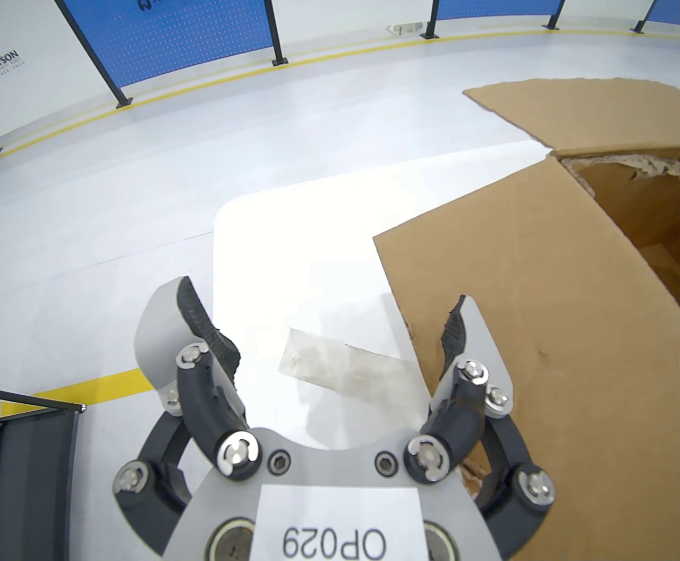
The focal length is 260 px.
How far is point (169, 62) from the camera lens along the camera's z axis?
1.96 m

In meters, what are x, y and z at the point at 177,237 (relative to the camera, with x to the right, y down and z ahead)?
(-0.748, -0.245, 1.224)

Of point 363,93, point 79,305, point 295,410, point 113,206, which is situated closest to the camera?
point 295,410

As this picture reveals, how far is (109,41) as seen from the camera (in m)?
1.71

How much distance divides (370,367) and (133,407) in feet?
3.38

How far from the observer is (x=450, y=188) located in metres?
0.37

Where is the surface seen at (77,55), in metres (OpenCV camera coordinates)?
(-1.976, -1.813, 1.705)

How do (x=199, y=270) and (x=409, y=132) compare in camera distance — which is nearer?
(x=199, y=270)

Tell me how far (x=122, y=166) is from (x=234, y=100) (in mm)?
930

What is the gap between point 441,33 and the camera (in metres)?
2.27

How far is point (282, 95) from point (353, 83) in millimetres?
538

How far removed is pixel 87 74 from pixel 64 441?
106.83 inches

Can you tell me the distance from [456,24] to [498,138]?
198.8 centimetres

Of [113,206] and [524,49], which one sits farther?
[524,49]

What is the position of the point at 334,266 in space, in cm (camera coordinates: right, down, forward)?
(0.6, -2.5, 31.3)

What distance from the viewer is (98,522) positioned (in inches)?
27.15

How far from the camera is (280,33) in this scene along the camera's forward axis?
2.02 meters

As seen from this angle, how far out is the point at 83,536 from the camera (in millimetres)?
662

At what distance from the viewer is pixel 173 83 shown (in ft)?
6.90

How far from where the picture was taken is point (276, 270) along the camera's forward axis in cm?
31.4

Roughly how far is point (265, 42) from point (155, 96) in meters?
1.04

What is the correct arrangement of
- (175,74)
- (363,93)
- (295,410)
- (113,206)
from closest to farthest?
(295,410) < (113,206) < (363,93) < (175,74)

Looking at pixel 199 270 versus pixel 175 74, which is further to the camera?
pixel 175 74
